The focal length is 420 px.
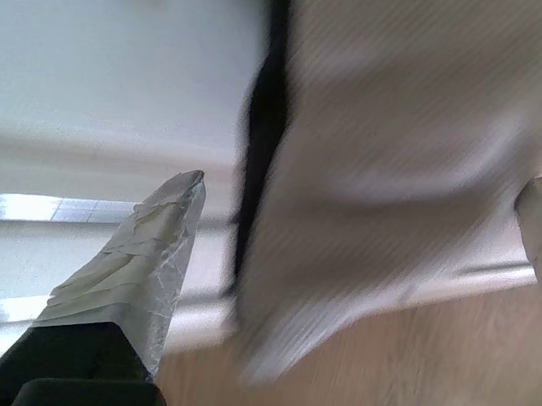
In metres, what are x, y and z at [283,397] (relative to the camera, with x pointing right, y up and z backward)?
(0.012, -0.184, -0.392)

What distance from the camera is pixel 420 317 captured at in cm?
50.4

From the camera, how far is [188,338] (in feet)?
1.01

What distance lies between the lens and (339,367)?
1.423 feet

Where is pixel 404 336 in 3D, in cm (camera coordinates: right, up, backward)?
(16.4, -16.4, -49.4)

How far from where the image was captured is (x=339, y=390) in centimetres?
44.6

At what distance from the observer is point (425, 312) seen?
1.673 feet

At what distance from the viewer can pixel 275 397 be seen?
1.269 feet

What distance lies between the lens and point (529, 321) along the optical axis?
0.75 meters

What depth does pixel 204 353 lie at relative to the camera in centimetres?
32.4

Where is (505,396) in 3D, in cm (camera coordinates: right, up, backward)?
(48.4, -40.2, -80.4)

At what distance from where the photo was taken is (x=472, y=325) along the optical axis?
23.88 inches
